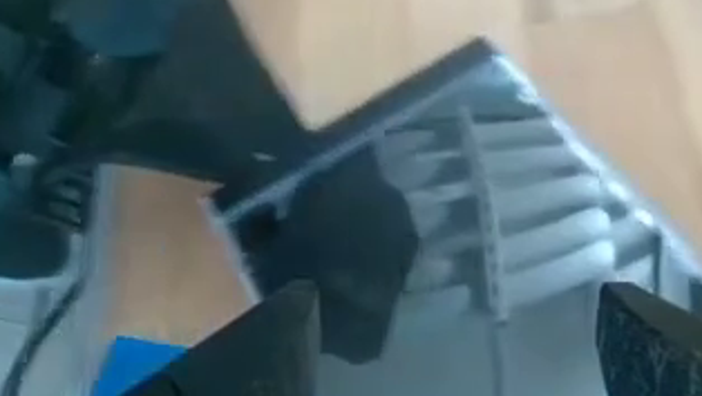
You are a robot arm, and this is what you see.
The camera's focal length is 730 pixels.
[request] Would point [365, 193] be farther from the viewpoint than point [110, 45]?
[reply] yes
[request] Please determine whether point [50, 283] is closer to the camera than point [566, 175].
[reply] no
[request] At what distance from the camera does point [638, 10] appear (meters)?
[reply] It's 0.277 m away.
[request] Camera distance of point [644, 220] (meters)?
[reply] It's roughly 0.232 m from the lens.
